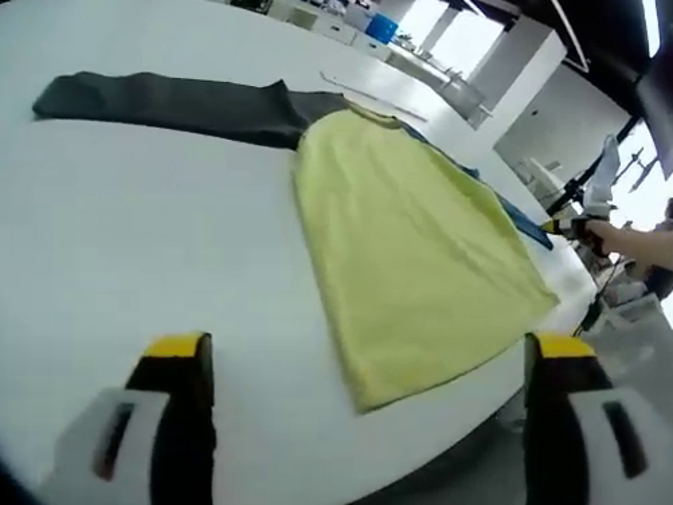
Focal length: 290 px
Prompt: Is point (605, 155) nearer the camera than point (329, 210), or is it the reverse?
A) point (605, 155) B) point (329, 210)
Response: B

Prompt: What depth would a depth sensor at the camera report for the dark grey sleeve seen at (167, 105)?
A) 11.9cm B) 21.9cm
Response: B

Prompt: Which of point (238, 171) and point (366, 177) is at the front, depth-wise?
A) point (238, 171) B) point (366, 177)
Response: A

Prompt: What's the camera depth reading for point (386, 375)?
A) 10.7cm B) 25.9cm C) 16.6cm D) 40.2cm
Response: C

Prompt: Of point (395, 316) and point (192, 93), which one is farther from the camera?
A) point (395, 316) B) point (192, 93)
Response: B

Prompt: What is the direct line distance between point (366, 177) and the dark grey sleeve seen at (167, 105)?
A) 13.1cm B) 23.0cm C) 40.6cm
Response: B

